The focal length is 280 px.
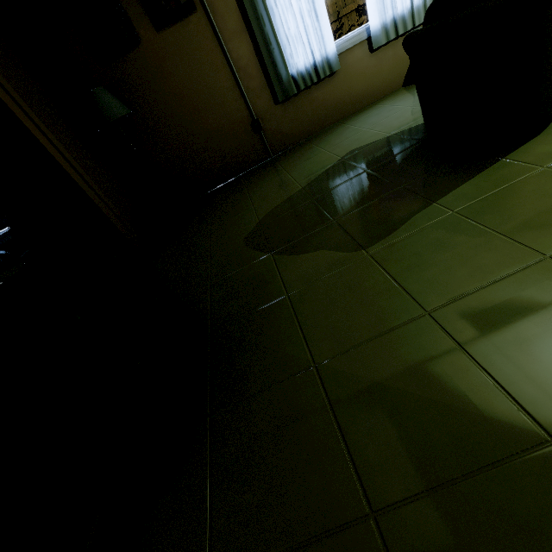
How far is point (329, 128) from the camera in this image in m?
3.75

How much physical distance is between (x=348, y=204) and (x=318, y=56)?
2512 millimetres

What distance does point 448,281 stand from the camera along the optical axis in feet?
3.86

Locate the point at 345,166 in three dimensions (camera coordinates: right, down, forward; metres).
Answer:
(0.65, -1.02, 2.57)

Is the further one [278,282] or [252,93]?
[252,93]

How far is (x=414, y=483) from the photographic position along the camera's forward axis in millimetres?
753

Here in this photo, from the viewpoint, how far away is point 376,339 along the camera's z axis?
3.68 ft

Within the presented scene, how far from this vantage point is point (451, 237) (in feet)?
4.45

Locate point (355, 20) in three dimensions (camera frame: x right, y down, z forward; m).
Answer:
(2.05, -6.57, 7.09)

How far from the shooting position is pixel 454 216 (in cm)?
145

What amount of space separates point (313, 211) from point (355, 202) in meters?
0.33

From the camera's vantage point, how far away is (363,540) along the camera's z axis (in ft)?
2.34

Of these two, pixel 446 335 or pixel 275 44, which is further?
pixel 275 44

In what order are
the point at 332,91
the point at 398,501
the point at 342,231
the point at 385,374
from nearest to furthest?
1. the point at 398,501
2. the point at 385,374
3. the point at 342,231
4. the point at 332,91

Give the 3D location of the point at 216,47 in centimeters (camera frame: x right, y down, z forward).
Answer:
(-67, -260, 315)

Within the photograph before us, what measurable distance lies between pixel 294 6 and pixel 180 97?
1.62 m

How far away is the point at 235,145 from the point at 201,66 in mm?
907

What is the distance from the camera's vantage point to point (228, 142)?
3.70 metres

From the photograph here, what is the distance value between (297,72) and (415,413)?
3862 millimetres

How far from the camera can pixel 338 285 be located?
1445 millimetres

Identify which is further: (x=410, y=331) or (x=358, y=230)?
(x=358, y=230)

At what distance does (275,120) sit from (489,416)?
3.84m

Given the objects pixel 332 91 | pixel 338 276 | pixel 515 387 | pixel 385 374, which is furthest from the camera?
pixel 332 91
